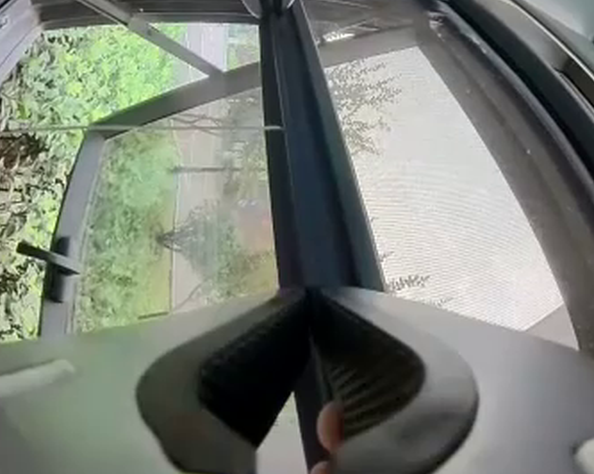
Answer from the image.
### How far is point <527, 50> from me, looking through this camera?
About 25.0 centimetres.

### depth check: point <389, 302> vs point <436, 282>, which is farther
Point <436, 282>.

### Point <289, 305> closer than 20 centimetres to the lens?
Yes.

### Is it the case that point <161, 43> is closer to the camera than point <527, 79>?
No.

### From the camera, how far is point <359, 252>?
About 12.2 centimetres.

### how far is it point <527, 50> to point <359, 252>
About 41.2 centimetres.

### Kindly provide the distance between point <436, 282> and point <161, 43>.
About 56.8 centimetres.

